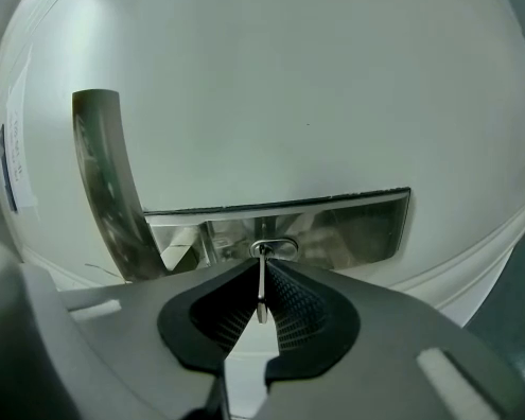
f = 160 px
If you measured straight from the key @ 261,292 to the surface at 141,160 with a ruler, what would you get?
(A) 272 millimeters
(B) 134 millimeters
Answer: B
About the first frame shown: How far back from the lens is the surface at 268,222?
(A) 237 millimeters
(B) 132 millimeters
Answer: B
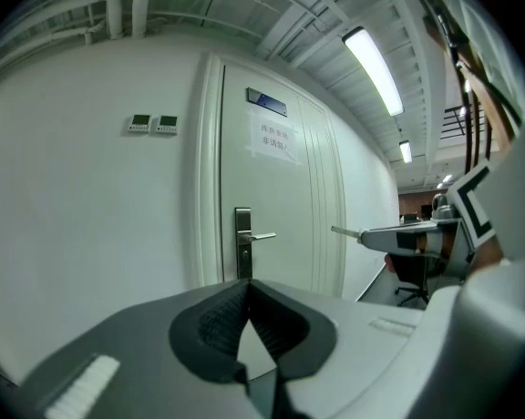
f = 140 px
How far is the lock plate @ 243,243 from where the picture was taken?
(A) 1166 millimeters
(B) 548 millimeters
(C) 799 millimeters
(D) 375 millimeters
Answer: B
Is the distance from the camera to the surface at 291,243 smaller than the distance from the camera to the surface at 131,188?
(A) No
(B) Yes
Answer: A
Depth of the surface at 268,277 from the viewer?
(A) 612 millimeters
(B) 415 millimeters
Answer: A
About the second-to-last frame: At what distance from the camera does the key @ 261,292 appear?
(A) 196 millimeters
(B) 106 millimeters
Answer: B
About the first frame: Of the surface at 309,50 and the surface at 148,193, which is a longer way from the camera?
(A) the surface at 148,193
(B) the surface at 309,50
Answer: A
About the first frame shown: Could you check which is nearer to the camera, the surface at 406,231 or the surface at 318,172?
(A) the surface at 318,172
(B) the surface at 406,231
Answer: A
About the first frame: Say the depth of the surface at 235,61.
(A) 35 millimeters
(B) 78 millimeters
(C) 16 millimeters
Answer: B
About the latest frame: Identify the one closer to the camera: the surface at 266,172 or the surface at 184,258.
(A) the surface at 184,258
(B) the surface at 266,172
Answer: A
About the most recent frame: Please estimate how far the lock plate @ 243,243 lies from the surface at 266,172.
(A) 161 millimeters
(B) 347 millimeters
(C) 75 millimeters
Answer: B
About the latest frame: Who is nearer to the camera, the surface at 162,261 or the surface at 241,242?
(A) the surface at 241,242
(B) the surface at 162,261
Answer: B
